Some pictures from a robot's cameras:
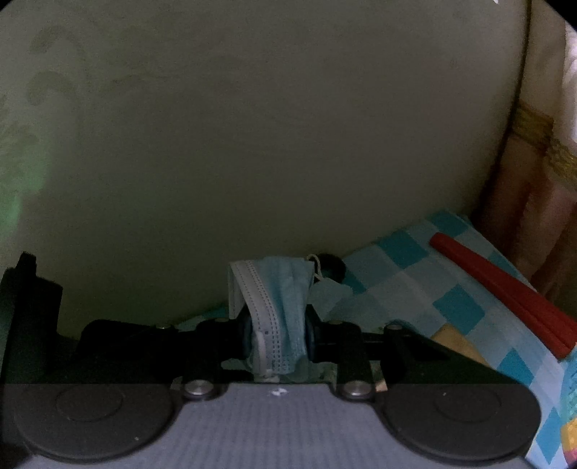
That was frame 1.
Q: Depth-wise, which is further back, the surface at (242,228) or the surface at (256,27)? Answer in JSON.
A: {"value": "surface at (242,228)"}
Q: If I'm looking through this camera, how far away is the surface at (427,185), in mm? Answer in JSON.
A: {"value_mm": 309}
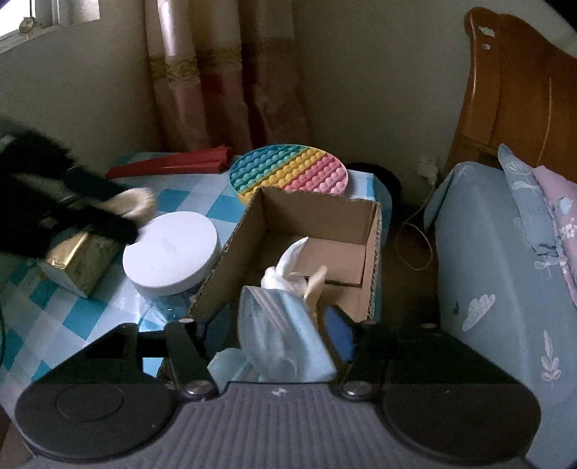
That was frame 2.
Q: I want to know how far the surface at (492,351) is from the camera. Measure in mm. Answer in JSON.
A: {"value_mm": 378}
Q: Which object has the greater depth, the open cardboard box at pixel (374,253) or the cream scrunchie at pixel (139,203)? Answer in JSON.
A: {"value": "open cardboard box"}
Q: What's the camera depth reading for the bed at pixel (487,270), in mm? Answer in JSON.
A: {"value_mm": 485}
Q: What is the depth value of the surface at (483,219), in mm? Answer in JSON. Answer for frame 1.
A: {"value_mm": 438}
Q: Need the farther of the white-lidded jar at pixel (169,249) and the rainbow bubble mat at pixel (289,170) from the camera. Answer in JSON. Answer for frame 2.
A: {"value": "rainbow bubble mat"}
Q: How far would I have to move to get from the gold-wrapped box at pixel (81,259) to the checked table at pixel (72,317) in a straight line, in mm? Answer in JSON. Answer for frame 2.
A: {"value_mm": 74}
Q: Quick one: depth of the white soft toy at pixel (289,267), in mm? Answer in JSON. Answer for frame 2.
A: {"value_mm": 243}
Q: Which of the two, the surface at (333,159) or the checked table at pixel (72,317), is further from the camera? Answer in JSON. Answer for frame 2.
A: {"value": "surface at (333,159)"}
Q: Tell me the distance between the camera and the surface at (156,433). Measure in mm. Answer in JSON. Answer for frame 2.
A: {"value_mm": 39}
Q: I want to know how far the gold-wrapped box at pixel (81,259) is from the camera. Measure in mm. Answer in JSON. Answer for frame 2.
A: {"value_mm": 249}
